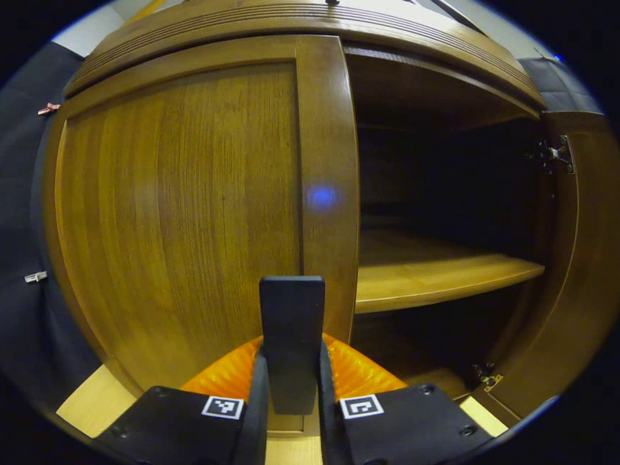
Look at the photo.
**Question:** How far is pixel x=303, y=212 from me, looking through this camera?
**Answer:** Roughly 13.7 centimeters.

**Question:** How far is pixel x=302, y=274 from me, looking through this camera?
**Answer:** Roughly 14.7 centimeters.

**Question:** How far is pixel x=214, y=357 from me, looking through this camera?
**Answer:** Roughly 15.5 centimeters.

**Question:** How far is pixel x=322, y=80 from me, looking through this camera?
**Answer:** Roughly 12.0 centimeters.

**Question:** How far is pixel x=323, y=88 from me, looking through this camera?
**Answer:** Roughly 12.2 centimeters.

